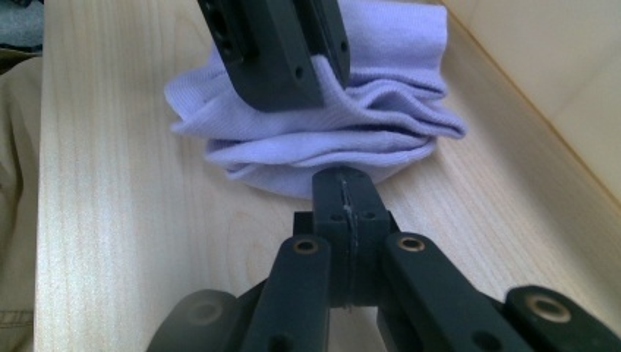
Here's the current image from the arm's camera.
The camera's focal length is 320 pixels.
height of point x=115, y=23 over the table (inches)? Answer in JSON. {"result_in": 0.0}
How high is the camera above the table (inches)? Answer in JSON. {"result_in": 4.2}
